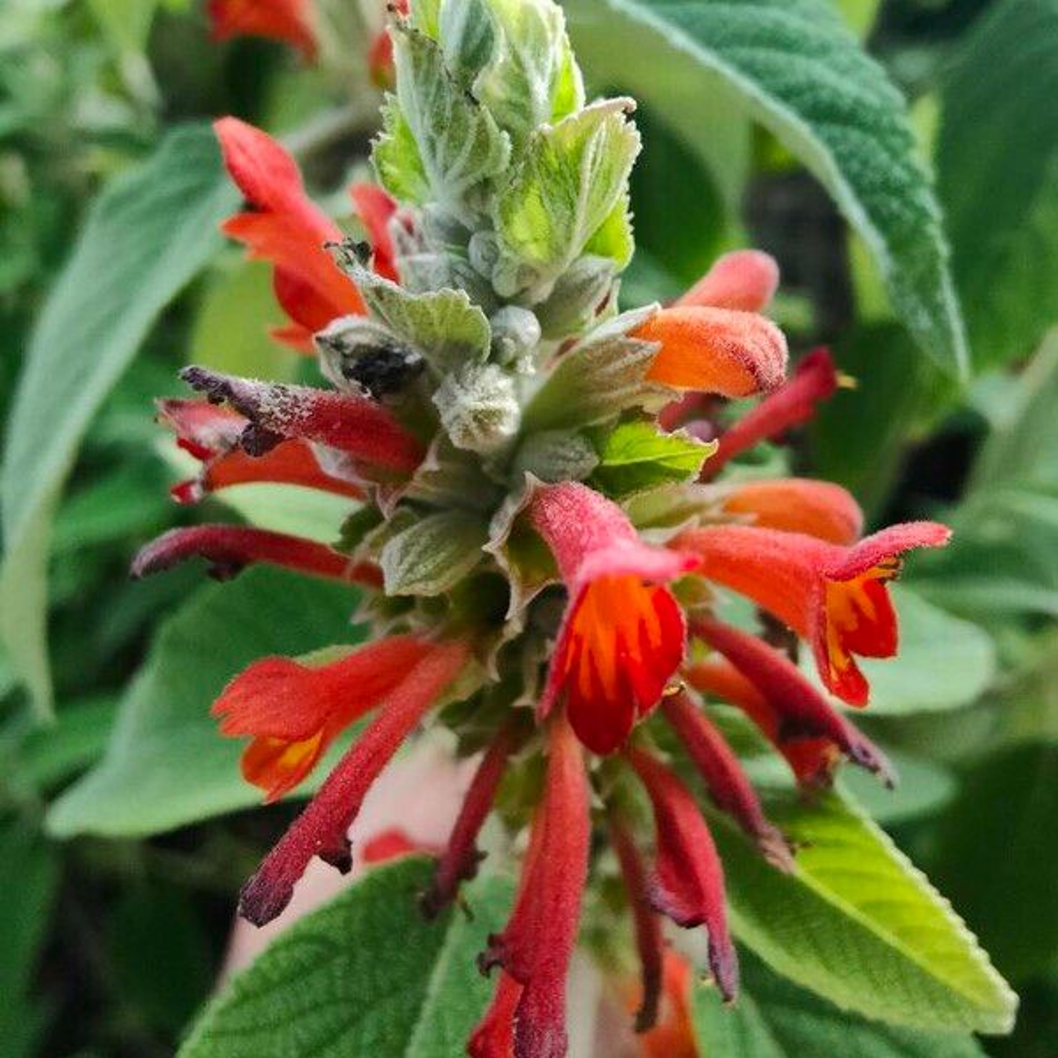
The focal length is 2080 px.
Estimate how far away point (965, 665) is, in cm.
22.7
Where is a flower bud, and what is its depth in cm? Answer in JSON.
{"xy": [478, 408], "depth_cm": 17.0}
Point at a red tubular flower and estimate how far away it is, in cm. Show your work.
Pixel: (348, 787)
Edges: (249, 921), (457, 642)
Size in pixels = √((457 - 249)² + (921 - 642)²) = 348 px
Physical size ≈ 2.9 cm
Distance from the camera = focal length · physical size / size in pixels = 2080 · 2.9 / 348 = 17.3 cm
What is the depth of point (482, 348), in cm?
17.4
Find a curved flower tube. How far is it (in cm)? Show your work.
Pixel: (817, 589)
Edges: (679, 536), (894, 618)
Size in pixels = √((894 - 679)² + (618 - 536)²) = 230 px
Physical size ≈ 1.9 cm
Distance from the camera = focal length · physical size / size in pixels = 2080 · 1.9 / 230 = 17.2 cm
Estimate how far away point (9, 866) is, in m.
0.308
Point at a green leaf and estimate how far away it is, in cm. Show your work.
Pixel: (182, 702)
Edges: (69, 836), (302, 579)
Size in pixels = √((302 - 69)² + (836 - 579)²) = 347 px
Physical size ≈ 3.8 cm
Distance from the camera = focal length · physical size / size in pixels = 2080 · 3.8 / 347 = 22.8 cm
